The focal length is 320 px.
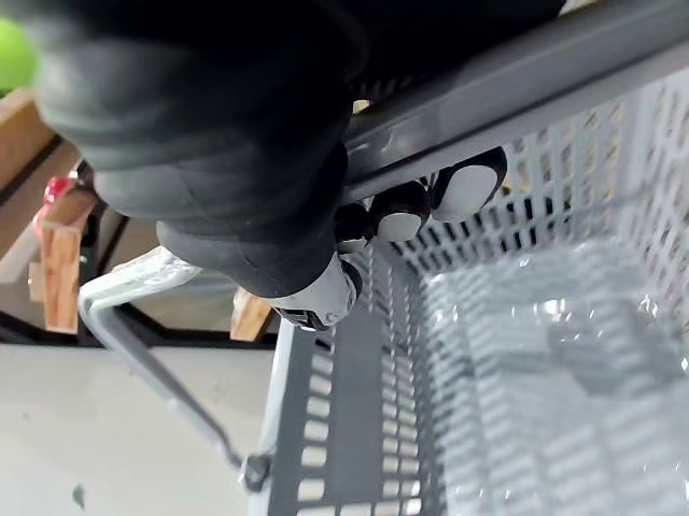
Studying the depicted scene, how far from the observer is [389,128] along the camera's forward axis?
0.272 ft

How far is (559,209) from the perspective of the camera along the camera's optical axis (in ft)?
0.95

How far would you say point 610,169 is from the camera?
25.0 cm

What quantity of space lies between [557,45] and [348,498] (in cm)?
23.9

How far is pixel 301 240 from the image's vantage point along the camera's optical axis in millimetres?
69

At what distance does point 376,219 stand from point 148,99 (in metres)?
0.08

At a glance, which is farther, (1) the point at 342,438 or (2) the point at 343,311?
(1) the point at 342,438

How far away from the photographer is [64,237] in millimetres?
499

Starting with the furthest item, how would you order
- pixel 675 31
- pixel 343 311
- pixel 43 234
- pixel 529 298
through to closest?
1. pixel 43 234
2. pixel 529 298
3. pixel 343 311
4. pixel 675 31

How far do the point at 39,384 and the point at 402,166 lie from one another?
1.18 metres

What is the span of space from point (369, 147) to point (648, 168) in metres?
0.26

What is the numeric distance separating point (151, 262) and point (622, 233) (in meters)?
0.34

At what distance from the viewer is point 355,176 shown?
9.2cm

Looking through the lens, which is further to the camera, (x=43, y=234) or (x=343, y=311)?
(x=43, y=234)

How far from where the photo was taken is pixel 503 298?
0.31m

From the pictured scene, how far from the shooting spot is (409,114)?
0.08 metres

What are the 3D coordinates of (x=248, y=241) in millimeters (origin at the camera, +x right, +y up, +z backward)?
(-18, 6, -67)

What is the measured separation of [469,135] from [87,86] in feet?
0.25

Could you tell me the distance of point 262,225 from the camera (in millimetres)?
63

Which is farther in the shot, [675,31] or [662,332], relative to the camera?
[662,332]

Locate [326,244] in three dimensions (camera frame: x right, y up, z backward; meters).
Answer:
(-0.002, 0.006, -0.079)

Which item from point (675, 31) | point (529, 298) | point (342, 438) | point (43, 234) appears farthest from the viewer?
point (43, 234)

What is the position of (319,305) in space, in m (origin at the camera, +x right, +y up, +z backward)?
(-0.005, -0.011, -0.099)
